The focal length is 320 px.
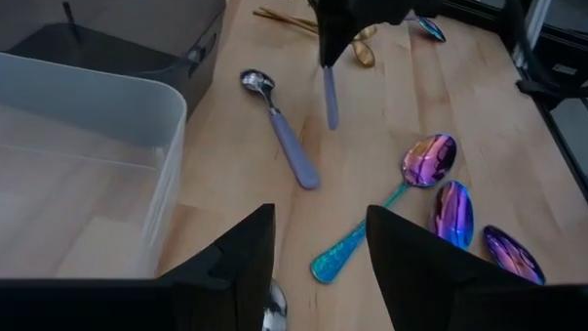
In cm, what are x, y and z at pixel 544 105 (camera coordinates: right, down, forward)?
(38.2, -9.1, 47.3)

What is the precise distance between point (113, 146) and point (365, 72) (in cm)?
30.5

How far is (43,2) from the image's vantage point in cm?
31.1

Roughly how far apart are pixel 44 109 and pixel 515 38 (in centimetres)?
69.7

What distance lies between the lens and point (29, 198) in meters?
0.22

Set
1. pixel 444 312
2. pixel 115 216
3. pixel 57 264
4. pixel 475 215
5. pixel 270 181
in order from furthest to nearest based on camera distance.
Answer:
pixel 475 215, pixel 270 181, pixel 115 216, pixel 57 264, pixel 444 312

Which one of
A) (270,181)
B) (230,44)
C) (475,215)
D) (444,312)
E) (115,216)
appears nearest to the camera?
(444,312)

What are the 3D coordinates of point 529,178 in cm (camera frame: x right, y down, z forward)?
(27.4, 1.5, 36.0)

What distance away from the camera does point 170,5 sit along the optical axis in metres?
0.30

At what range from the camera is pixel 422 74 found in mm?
443

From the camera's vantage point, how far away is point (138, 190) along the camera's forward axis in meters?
0.24

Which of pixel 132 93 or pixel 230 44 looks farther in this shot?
pixel 230 44

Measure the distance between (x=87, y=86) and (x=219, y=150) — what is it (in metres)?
0.11

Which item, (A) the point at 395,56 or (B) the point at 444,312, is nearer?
(B) the point at 444,312

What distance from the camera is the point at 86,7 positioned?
0.32 meters

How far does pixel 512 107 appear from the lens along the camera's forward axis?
0.45 metres

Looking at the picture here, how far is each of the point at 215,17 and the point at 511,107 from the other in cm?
41.7

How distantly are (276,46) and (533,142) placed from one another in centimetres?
35.8

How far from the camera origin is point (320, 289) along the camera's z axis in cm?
22.7

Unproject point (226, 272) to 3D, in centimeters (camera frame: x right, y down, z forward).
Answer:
(-1.3, 2.1, 6.1)

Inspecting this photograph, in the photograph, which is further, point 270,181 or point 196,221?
point 270,181

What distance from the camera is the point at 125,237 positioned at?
0.22 meters

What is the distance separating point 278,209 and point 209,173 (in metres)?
0.07
